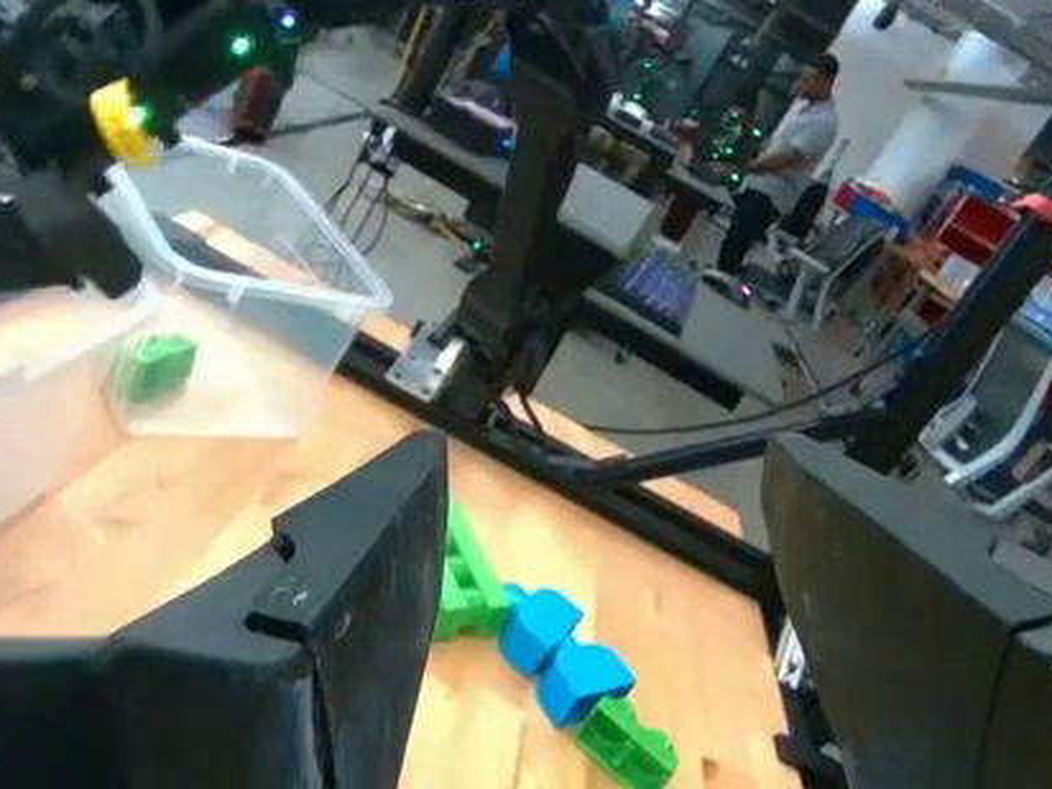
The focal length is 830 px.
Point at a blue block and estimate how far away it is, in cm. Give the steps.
Pixel: (586, 675)
Endpoints: (547, 716), (612, 651)
Size in pixels = sqrt((612 - 547)^2 + (716 - 651)^2) = 92 px
Real size: about 6.4 cm
Depth = focal length * real size / size in pixels = 830 * 6.4 / 92 = 57.7 cm
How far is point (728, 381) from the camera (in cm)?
131.4
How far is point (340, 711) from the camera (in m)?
0.067
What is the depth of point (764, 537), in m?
0.975
